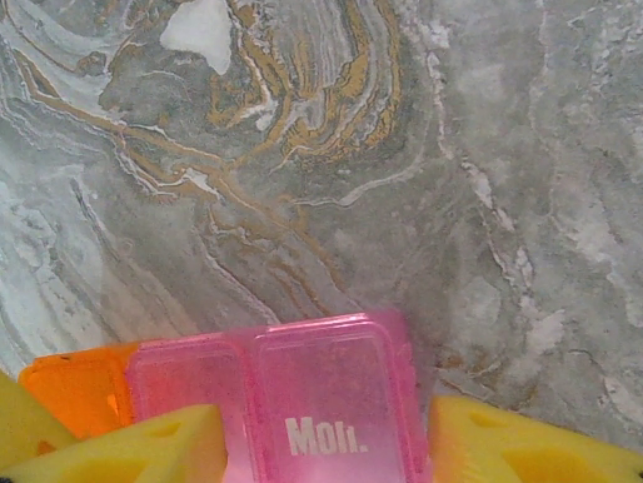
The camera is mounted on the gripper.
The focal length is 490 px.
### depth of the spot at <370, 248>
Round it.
The depth is 11 cm.

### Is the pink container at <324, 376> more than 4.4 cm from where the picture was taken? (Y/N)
Y

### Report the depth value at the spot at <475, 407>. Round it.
Roughly 8 cm.

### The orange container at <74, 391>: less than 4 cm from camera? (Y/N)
N

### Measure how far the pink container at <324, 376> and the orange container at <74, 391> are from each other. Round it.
The distance is about 5 cm.

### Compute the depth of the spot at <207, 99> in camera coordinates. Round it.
Estimated at 12 cm.

